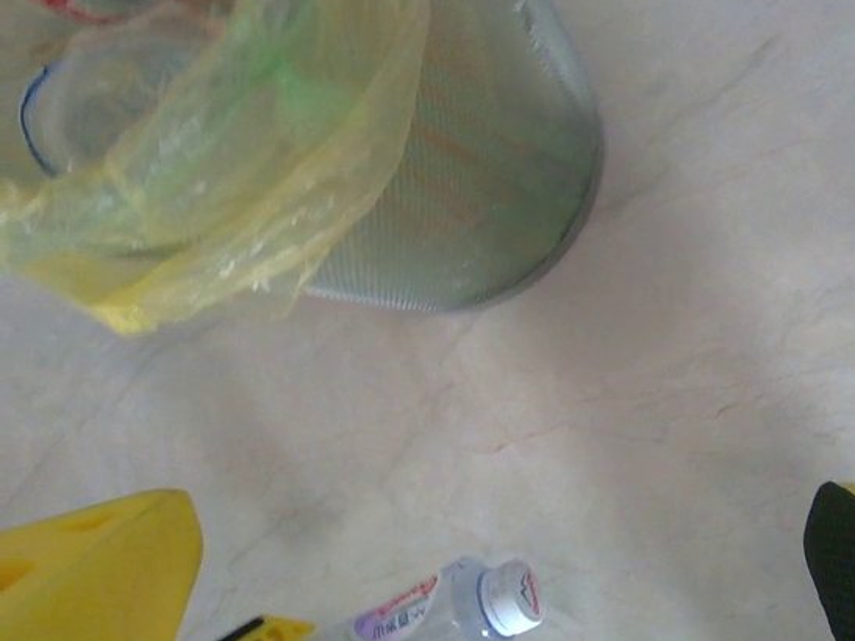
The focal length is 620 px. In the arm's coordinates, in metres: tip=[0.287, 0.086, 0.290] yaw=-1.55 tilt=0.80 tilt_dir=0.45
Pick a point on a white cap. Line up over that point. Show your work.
White cap: at (508, 588)
Going straight down, the gripper lands at: (702, 464)
Error right in the picture ≈ -0.089 m
Error up in the picture ≈ -0.057 m
Picture right, in the arm's axes = (cos(yaw), sin(yaw)) = (cos(-1.55), sin(-1.55)) = (0.021, -1.000)
Picture up, in the arm's axes = (-sin(yaw), cos(yaw)) = (1.000, 0.021)
Move = error right × picture right + error up × picture up = -0.089 × (0.021, -1.000) + (-0.057) × (1.000, 0.021) = (-0.059, 0.088) m
Goal = tip + move = (0.287, 0.086) + (-0.059, 0.088) = (0.228, 0.174) m
Distance to move = √((-0.059)² + 0.088²) = 0.106 m
Lined up before the move (within 0.02 m)? 0.106 ≥ 0.02, so no
